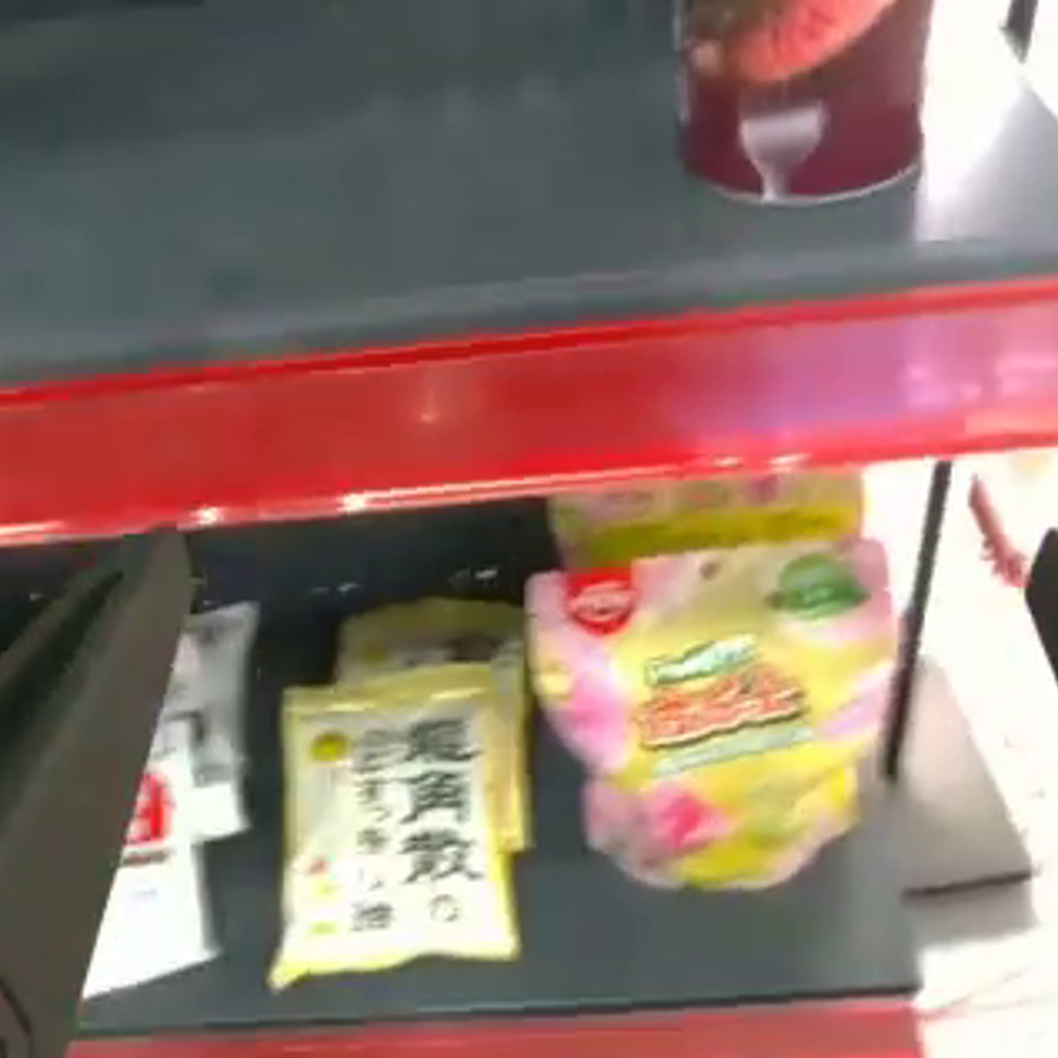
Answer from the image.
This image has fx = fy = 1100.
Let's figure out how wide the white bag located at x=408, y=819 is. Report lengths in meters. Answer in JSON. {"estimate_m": 0.123}
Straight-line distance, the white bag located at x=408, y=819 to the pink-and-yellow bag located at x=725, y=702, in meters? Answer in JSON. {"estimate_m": 0.208}
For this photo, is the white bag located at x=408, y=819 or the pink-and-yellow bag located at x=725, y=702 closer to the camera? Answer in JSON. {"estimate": "pink-and-yellow bag"}
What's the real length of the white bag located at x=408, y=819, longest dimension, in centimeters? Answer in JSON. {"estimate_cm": 17.5}
